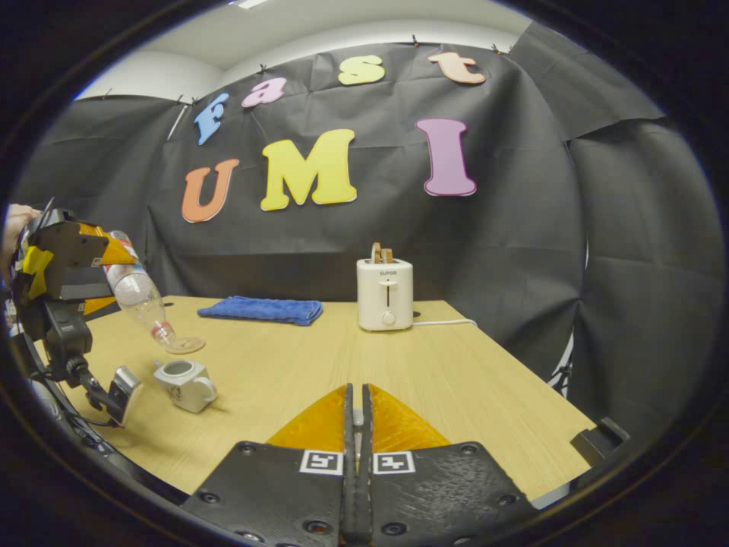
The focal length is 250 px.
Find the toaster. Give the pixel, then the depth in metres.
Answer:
(384, 294), 0.496 metres

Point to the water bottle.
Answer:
[139,296]

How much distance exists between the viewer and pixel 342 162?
68.5 centimetres

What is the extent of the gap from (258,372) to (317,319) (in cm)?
28.5

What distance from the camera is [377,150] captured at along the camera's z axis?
654 millimetres

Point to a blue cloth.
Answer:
[262,310]

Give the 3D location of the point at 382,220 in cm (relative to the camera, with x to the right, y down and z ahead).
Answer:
(5.1, -17.2, 68.1)

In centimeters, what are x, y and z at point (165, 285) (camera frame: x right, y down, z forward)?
(-88.6, 5.2, 80.9)

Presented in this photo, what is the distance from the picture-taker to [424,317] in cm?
58.6

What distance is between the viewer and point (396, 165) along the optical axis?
643mm

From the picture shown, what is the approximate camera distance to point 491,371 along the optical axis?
29.3 cm

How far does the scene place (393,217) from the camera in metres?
0.673

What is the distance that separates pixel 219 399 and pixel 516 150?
0.945 m

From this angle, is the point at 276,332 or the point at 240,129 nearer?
the point at 276,332

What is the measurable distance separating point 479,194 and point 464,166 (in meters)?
0.101

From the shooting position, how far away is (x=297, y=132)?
70.6cm

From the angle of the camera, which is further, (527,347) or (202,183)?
(202,183)

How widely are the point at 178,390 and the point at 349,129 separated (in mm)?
857

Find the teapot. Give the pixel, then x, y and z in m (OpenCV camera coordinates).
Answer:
(184, 384), at (-0.192, 0.132, 0.180)

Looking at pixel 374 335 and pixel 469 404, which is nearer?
pixel 469 404

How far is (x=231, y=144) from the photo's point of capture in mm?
766
